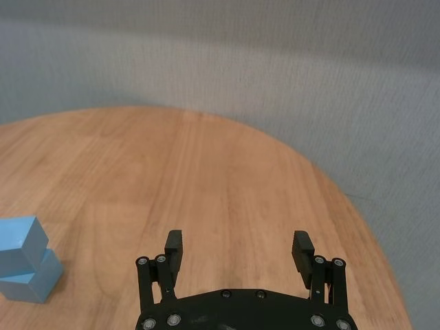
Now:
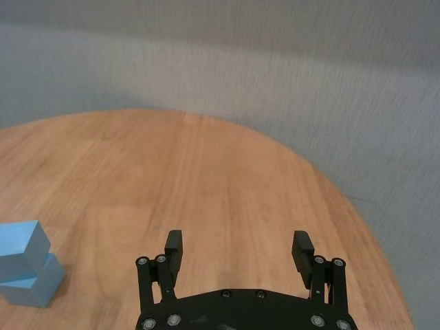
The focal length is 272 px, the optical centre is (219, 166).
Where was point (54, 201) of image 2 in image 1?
[53, 198]
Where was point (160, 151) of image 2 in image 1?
[159, 148]
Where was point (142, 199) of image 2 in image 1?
[141, 195]
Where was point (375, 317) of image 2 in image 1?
[373, 314]
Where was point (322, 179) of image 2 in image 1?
[321, 177]
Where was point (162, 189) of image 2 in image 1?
[161, 186]
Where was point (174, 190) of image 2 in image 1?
[173, 187]
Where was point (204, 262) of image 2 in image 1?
[202, 258]
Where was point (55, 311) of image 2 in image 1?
[53, 306]
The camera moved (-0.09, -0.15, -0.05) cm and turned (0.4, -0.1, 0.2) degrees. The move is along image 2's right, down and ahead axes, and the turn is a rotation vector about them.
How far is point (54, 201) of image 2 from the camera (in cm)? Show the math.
In image 1: (53, 198)
Lens distortion: small
Without the rotation = (53, 198) rotated by (-0.4, 0.1, -0.2) degrees = (54, 200)
Shift in y = 200 - 201 = -1 px, too small to triangulate
Estimated depth ≈ 30.5 cm
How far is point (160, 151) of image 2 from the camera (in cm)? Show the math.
In image 1: (159, 148)
Lens distortion: small
Without the rotation = (159, 148) rotated by (-0.4, 0.1, -0.2) degrees = (159, 150)
Shift in x = 159 - 160 = -1 px, too small to triangulate
Estimated depth ≈ 38.9 cm
